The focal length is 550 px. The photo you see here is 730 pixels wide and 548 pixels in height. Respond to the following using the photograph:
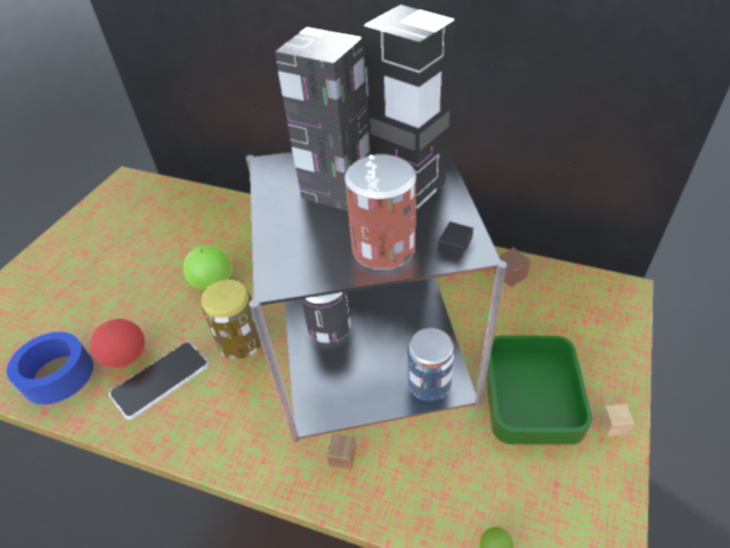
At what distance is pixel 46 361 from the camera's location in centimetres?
95.1

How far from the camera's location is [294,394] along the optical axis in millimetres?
875

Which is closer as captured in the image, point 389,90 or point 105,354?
point 389,90

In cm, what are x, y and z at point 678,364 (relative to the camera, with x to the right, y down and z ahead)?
(105.3, 30.6, 178.3)

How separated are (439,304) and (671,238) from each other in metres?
1.68

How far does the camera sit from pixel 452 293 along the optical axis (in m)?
1.01

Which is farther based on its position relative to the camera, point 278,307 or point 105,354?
point 278,307

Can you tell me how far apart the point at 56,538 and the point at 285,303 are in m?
1.09

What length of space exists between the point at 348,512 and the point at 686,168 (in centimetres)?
80.3

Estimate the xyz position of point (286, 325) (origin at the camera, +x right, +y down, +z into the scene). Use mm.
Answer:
(-135, 90, 971)

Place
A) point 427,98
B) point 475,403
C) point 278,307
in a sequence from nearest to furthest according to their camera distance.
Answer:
point 427,98 < point 475,403 < point 278,307

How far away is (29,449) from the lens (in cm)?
173.7

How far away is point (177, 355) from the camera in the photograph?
3.078ft

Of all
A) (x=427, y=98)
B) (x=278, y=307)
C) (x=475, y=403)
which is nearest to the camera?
(x=427, y=98)

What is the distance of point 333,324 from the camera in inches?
35.65

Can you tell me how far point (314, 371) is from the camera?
90.2cm

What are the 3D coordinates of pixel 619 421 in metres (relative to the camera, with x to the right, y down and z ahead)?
(0.369, 0.214, 0.774)

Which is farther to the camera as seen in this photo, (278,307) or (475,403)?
(278,307)

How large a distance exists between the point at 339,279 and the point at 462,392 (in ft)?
1.13

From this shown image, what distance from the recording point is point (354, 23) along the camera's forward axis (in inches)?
39.00

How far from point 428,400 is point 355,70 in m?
0.49

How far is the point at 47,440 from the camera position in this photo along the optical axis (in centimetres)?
175.4

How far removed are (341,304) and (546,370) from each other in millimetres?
349
